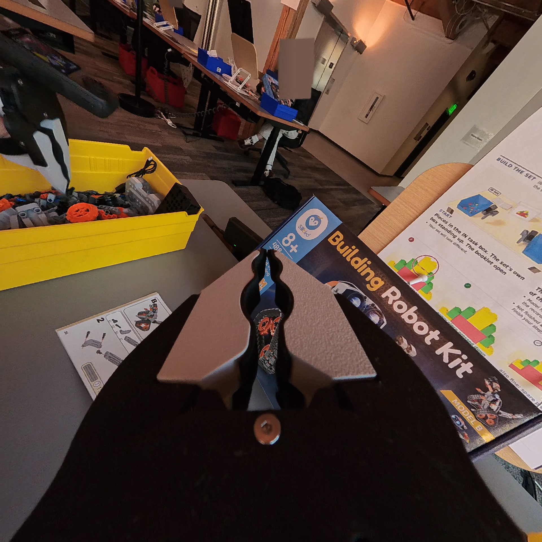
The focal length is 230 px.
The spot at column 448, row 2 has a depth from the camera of 3928 mm.
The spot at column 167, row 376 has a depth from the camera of 65 mm.
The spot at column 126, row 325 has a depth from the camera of 312 mm.
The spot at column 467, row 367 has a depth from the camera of 215 mm.
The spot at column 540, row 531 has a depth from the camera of 359 mm.
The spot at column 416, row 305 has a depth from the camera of 244 mm.
